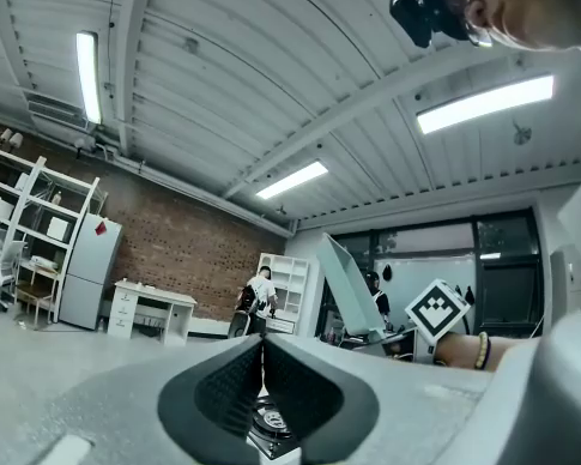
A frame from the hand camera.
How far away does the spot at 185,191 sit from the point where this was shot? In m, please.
2.8 m

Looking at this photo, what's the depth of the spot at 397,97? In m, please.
1.4 m

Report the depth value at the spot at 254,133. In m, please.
2.1 m

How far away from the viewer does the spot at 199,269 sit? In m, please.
3.1 m

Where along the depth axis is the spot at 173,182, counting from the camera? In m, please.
2.6 m

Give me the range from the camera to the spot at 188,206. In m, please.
3.1 m

